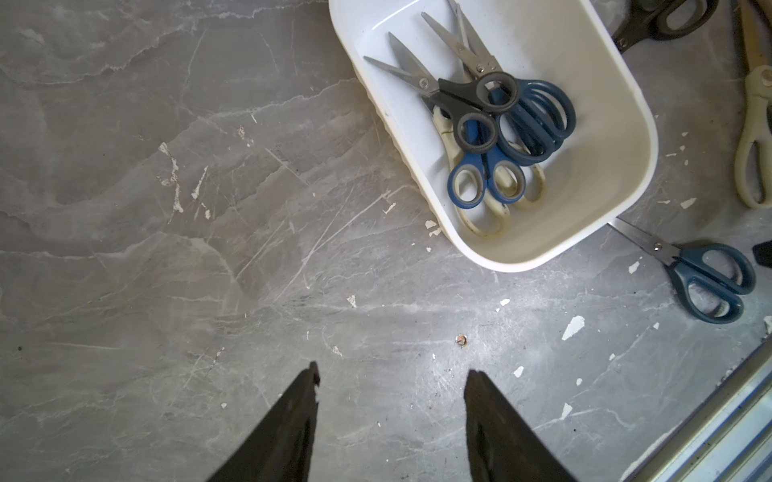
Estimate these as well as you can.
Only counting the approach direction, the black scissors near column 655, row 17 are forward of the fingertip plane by 0.24m.
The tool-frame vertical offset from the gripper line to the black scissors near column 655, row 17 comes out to 0.14m up.
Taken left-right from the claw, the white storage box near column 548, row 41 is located 0.13m right.
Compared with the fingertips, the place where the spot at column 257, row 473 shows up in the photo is lower.
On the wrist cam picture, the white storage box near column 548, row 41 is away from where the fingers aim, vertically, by 0.12m up.
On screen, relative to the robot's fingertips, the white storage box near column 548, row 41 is higher.
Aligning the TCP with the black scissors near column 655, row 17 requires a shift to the right.
